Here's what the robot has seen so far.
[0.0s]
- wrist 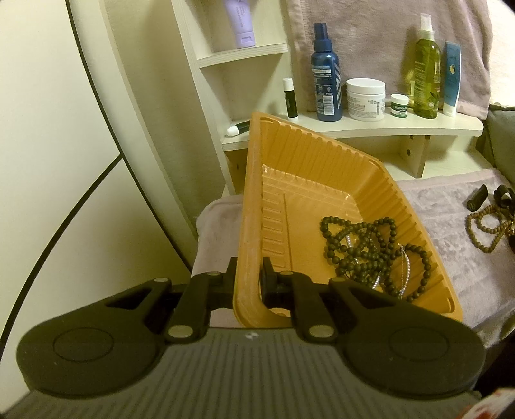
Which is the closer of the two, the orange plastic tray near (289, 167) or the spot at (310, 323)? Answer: spot at (310, 323)
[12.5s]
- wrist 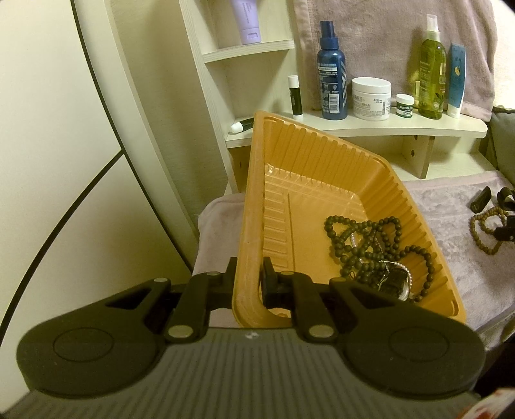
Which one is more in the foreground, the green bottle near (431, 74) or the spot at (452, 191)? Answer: green bottle near (431, 74)
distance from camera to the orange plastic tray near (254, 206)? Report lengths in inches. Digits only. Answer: 5.7
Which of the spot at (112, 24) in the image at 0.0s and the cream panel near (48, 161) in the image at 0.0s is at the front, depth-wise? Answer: cream panel near (48, 161) in the image at 0.0s
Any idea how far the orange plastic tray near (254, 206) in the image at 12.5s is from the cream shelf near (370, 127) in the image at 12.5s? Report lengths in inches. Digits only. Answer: 10.1
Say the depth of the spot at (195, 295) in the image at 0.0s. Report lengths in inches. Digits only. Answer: 3.1
